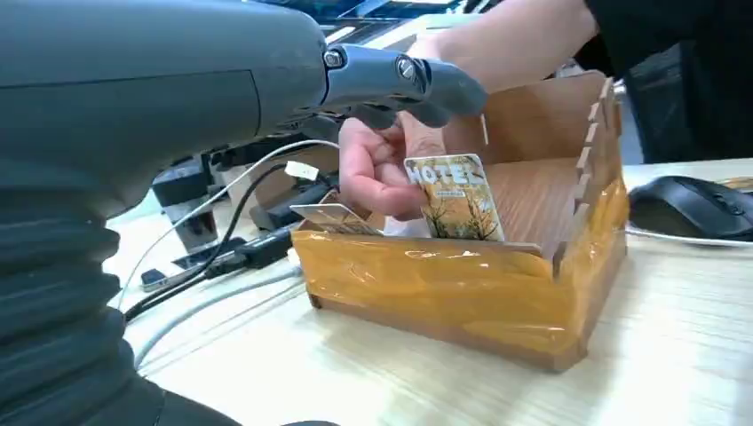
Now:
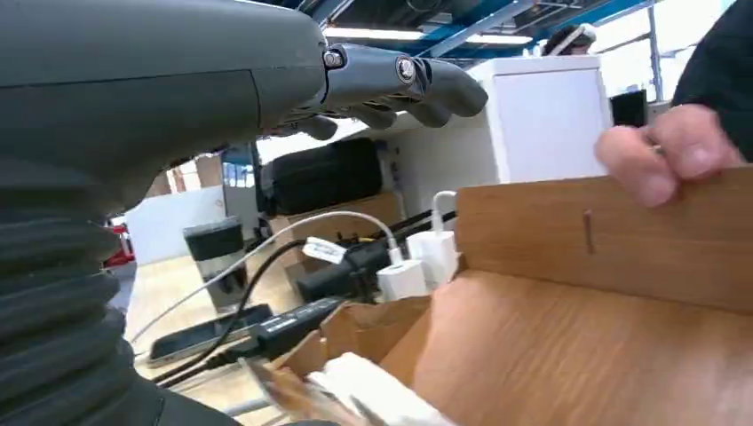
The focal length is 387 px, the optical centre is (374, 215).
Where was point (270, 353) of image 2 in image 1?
[257, 264]
